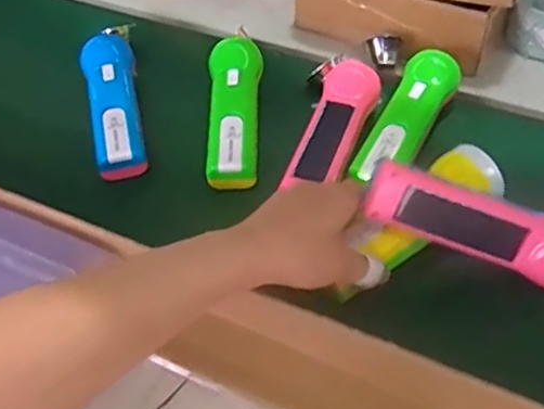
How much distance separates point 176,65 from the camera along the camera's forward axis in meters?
0.711

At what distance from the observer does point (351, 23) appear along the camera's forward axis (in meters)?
0.643

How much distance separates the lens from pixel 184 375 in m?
0.436

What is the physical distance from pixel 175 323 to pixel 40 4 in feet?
1.878

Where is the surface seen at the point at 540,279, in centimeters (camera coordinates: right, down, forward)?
(18.7, 5.1, 45.1)

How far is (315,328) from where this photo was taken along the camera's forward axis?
41.2cm

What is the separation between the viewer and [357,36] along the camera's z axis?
0.649m

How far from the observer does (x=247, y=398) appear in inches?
16.72

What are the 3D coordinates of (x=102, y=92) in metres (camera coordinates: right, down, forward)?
(-0.157, -0.104, 0.583)

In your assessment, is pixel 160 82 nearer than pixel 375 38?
No

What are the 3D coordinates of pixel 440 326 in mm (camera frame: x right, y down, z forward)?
(138, 98, 531)

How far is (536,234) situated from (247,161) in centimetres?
23.0

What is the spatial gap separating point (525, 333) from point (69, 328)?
1.166 feet

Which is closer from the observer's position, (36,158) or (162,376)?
(162,376)

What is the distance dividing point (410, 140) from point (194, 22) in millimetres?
317

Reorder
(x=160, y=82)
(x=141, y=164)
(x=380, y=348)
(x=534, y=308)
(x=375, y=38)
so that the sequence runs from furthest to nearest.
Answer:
(x=160, y=82)
(x=375, y=38)
(x=141, y=164)
(x=534, y=308)
(x=380, y=348)

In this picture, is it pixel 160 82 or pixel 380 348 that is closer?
pixel 380 348

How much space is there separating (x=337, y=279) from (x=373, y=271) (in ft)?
0.103

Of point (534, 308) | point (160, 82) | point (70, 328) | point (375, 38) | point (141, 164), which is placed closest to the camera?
point (70, 328)

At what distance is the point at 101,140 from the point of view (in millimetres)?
550

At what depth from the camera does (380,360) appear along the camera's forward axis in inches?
15.92

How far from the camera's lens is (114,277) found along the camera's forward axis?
334 mm

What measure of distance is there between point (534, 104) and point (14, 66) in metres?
0.602
